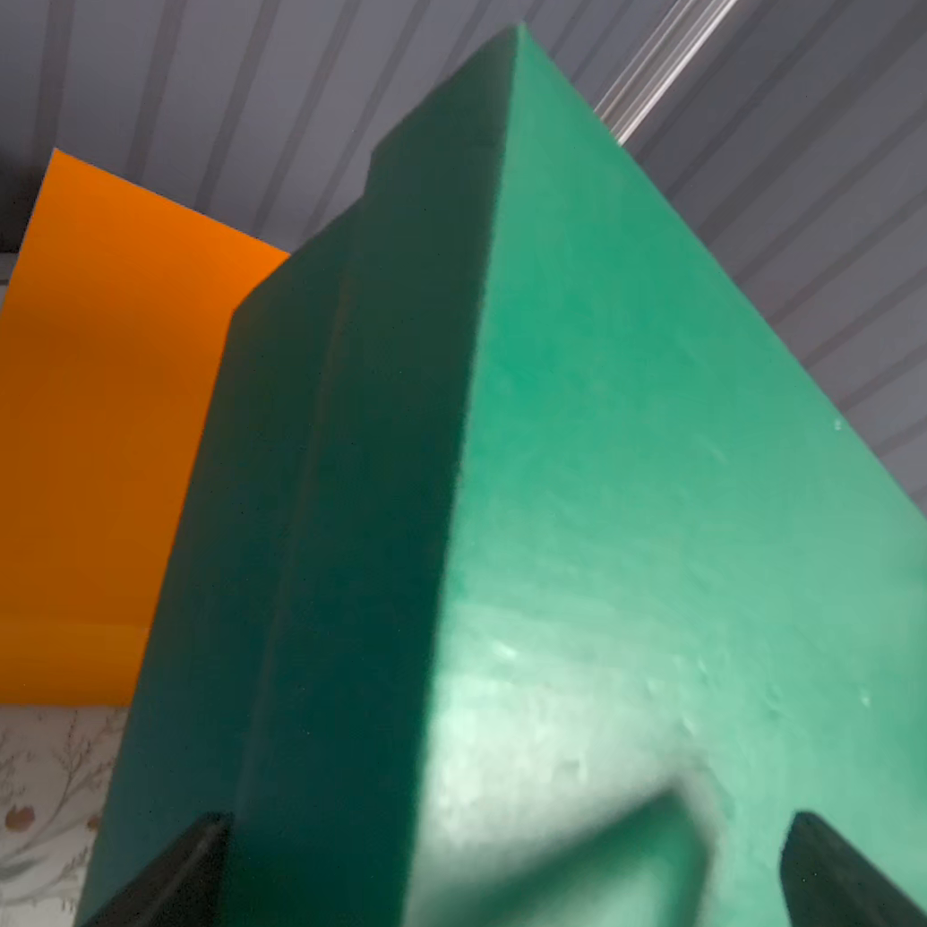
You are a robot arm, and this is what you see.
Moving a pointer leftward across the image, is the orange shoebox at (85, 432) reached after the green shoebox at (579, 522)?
Yes
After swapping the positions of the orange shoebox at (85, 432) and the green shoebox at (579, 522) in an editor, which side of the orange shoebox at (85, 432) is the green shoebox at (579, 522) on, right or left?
Left
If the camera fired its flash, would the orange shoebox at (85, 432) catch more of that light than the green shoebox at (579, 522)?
No
